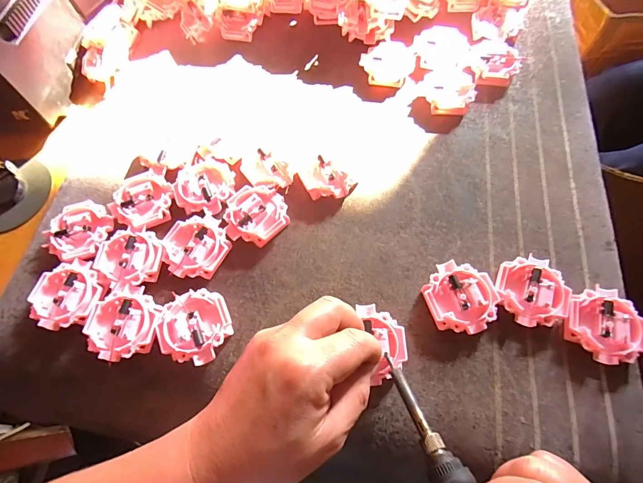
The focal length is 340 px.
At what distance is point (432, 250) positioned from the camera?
0.292 meters

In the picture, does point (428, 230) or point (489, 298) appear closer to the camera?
point (489, 298)

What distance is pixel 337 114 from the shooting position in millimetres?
348

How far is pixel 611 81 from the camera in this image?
66.4 centimetres

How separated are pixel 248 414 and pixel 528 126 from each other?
35.8 cm

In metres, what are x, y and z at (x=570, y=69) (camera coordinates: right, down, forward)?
(0.270, -0.186, 0.373)

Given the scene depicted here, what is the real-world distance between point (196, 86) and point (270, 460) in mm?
362

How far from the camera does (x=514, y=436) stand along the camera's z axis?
0.770ft

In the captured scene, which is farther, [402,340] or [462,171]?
[462,171]

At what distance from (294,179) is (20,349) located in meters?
0.258

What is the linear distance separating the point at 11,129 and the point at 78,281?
0.668ft

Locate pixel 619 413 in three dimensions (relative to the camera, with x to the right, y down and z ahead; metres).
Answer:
(0.206, 0.119, 0.239)

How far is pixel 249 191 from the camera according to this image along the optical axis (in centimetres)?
30.3

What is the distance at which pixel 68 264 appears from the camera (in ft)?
0.927

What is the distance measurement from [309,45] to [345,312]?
0.326 metres

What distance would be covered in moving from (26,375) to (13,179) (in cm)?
19.1

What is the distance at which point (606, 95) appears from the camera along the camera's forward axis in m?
0.662

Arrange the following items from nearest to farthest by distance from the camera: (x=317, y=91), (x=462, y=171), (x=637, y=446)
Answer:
(x=637, y=446) → (x=462, y=171) → (x=317, y=91)

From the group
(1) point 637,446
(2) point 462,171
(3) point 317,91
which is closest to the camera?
(1) point 637,446

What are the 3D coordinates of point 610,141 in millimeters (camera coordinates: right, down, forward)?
(536, -185, 640)

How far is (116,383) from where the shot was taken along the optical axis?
10.17 inches

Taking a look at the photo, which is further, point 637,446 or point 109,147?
point 109,147

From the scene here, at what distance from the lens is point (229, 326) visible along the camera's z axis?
0.871 ft
